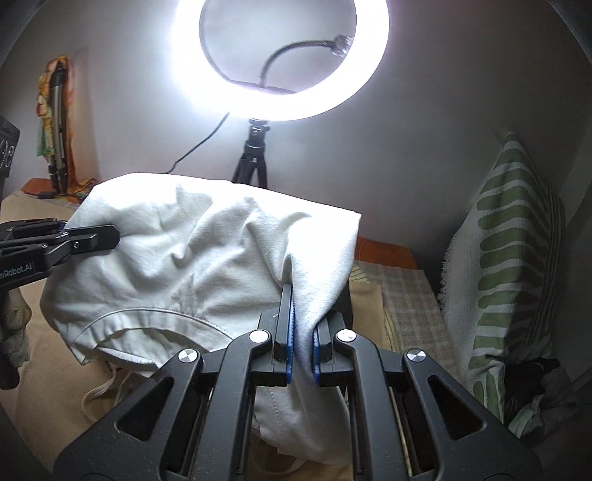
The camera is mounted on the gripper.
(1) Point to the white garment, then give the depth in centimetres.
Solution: (185, 266), 16 cm
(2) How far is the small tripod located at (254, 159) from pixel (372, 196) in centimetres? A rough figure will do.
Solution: roughly 24 cm
